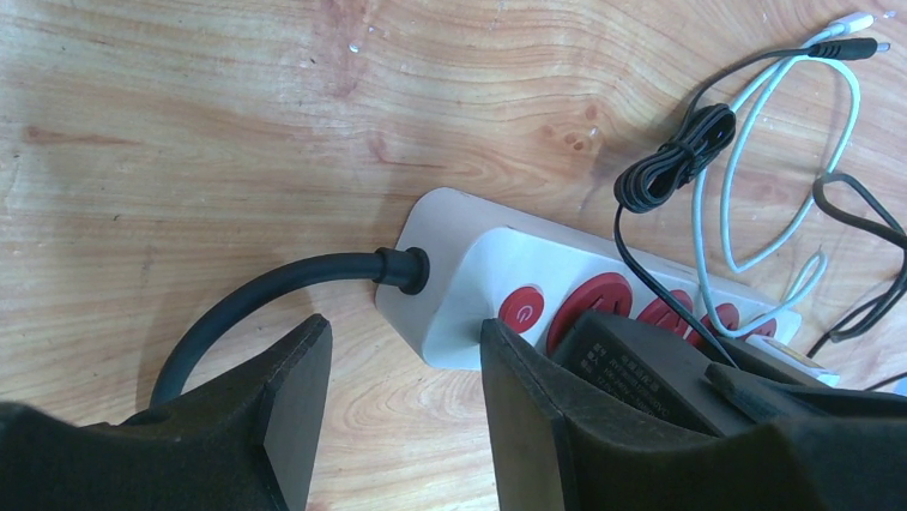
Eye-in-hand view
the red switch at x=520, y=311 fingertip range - 0.034 m
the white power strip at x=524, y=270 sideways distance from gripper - 0.033 m to the right
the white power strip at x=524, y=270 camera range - 0.146 m
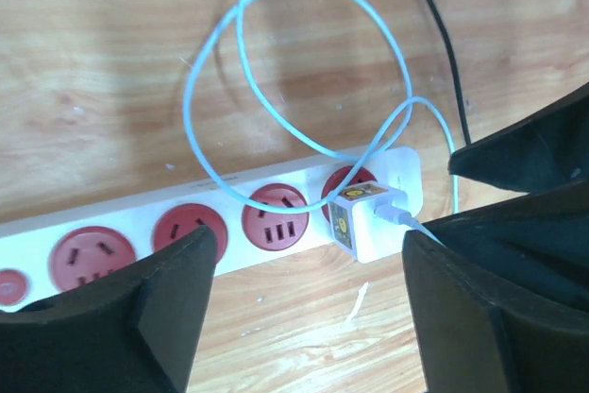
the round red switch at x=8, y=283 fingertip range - 0.140 m
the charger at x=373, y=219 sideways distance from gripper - 0.030 m to the right
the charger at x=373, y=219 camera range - 0.201 m
